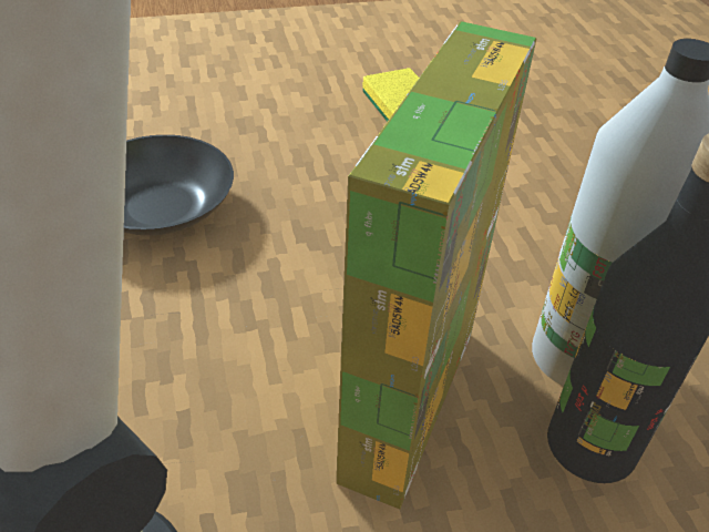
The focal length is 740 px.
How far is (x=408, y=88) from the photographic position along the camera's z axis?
0.993 meters

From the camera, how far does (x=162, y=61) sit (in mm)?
1068

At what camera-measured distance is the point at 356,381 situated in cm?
49.2

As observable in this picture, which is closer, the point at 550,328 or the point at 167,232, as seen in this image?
the point at 550,328

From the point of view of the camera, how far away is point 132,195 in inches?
33.00

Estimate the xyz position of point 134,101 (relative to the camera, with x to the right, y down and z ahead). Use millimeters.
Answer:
(-293, -219, 988)

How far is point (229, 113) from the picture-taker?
0.976 metres

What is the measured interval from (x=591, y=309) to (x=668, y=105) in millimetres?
179

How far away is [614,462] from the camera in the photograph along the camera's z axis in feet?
1.900

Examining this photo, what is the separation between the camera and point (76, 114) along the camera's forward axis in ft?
0.876

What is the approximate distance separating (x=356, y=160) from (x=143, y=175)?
0.253 meters

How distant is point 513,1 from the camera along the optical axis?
1.260 meters

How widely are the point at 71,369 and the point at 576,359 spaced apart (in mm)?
374

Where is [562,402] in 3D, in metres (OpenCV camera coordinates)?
(0.166, 0.109, 0.592)

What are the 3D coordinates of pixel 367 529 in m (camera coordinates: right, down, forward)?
(0.010, 0.200, 0.565)

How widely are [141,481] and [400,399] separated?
0.173 metres

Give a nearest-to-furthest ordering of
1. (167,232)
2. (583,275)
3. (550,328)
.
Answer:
(583,275) → (550,328) → (167,232)

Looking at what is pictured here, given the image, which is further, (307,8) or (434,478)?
(307,8)

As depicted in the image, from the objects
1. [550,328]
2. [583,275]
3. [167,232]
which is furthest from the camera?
[167,232]

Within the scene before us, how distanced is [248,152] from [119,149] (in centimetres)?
62.8

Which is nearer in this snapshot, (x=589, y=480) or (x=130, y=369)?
(x=589, y=480)

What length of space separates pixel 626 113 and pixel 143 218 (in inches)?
20.24

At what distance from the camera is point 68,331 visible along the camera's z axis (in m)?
0.319
